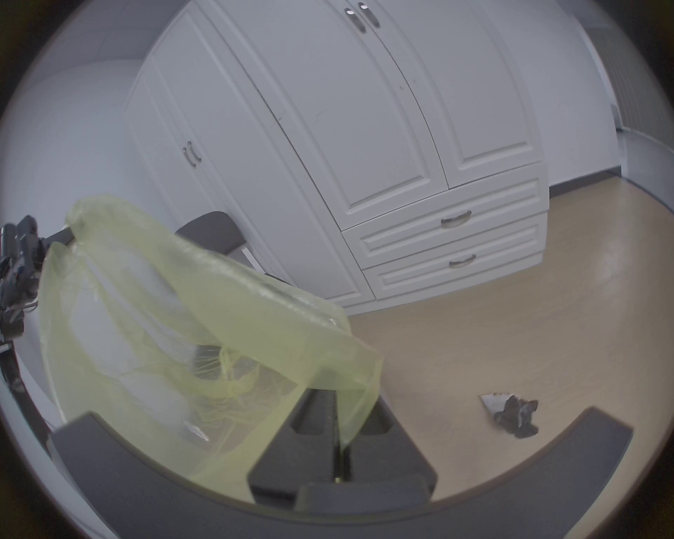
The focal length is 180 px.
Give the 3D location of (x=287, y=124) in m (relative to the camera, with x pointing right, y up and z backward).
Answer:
(-0.156, 0.461, -0.471)

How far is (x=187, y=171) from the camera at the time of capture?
2.001 feet

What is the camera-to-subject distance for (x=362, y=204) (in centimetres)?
58.9

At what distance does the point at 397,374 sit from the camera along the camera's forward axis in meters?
0.575

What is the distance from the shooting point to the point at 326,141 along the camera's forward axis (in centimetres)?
48.9

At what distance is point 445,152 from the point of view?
1.424 feet

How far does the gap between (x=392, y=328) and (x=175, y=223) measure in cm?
127.2

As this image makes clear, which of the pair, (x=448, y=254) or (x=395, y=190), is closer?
(x=395, y=190)

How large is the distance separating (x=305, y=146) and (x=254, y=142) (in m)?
0.192

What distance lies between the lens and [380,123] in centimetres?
43.1

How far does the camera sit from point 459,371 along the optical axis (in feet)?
1.536

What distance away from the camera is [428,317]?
27.48 inches

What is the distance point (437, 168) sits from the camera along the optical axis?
1.536 feet

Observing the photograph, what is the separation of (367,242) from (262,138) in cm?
52.4

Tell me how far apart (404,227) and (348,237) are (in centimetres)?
20.5

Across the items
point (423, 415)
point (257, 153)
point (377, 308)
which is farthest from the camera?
point (377, 308)

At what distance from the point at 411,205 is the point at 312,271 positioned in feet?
1.592

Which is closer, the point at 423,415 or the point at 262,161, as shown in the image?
the point at 423,415

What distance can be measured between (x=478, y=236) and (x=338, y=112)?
0.622 metres

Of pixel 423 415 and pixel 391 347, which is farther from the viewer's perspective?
pixel 391 347

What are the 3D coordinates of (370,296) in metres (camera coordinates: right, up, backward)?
(0.156, -0.120, -0.826)

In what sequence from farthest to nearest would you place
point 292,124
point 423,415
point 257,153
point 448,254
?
1. point 448,254
2. point 257,153
3. point 292,124
4. point 423,415

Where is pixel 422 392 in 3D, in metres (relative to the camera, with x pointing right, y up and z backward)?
(0.272, -0.386, -0.479)
